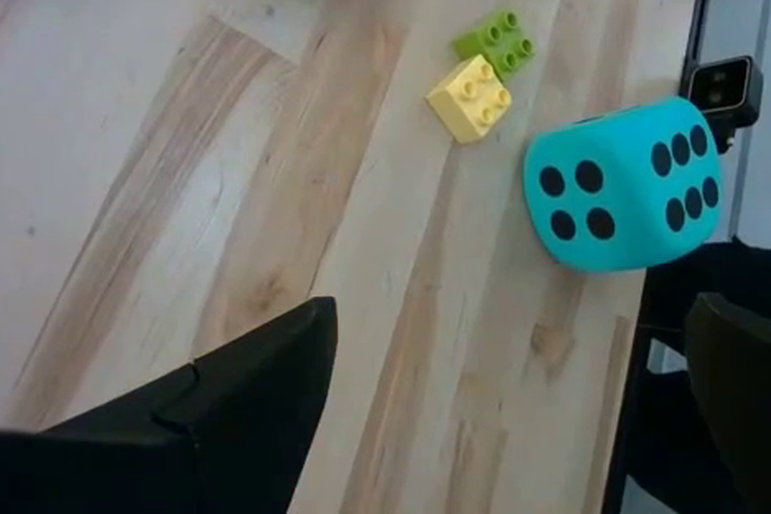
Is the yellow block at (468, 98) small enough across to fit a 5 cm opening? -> Yep
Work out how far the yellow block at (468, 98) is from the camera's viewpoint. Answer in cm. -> Estimated at 26.4 cm.
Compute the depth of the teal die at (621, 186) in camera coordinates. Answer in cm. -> 25.9 cm.
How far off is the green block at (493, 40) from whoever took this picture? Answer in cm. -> Depth: 27.5 cm.
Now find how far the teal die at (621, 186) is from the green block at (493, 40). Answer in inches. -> My estimate is 3.9 in.
